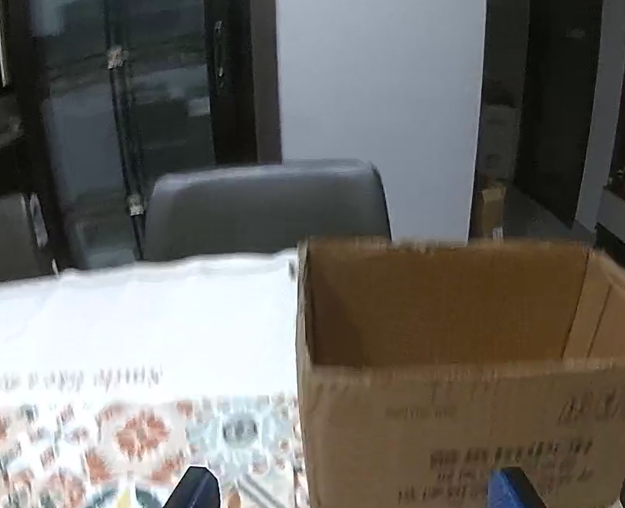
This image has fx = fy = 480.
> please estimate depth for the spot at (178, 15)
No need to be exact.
129 centimeters
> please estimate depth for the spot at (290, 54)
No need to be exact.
127 centimeters
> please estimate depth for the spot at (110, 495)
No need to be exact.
32 centimeters
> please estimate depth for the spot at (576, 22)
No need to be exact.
240 centimeters
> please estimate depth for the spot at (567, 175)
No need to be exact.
271 centimeters
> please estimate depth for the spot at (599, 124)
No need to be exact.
230 centimeters
